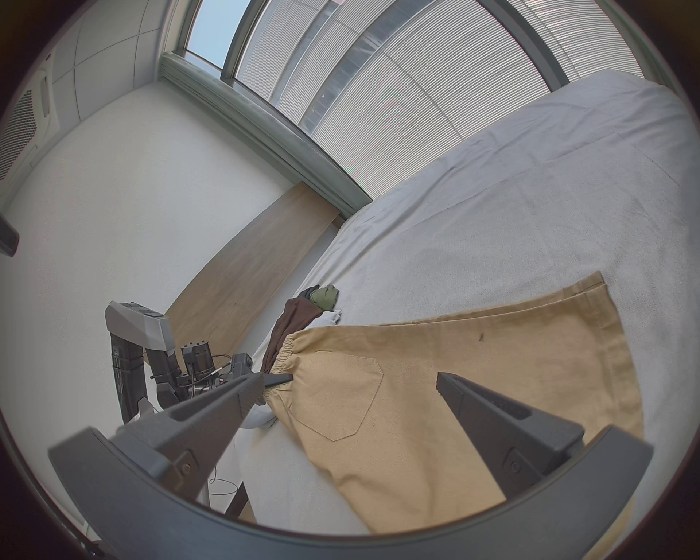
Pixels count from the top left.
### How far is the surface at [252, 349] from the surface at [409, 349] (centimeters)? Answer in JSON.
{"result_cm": 88.7}

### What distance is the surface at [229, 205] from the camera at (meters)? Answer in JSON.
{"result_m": 1.022}

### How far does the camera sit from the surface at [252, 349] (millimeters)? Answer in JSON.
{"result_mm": 861}

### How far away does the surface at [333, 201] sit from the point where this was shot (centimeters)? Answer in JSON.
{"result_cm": 136.1}

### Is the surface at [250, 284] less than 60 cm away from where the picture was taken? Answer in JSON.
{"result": false}

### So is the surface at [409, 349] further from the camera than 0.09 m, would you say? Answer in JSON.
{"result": true}

